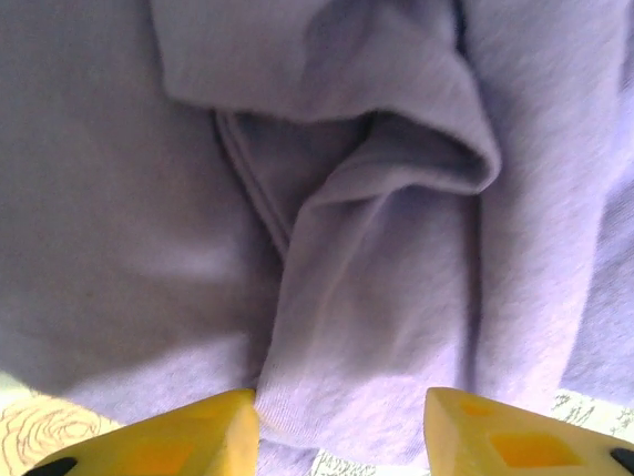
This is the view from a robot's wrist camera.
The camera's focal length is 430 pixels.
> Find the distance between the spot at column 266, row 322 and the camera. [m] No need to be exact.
Approximately 0.11 m
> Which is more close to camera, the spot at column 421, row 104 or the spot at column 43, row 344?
The spot at column 421, row 104
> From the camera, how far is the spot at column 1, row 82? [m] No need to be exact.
Approximately 0.07 m
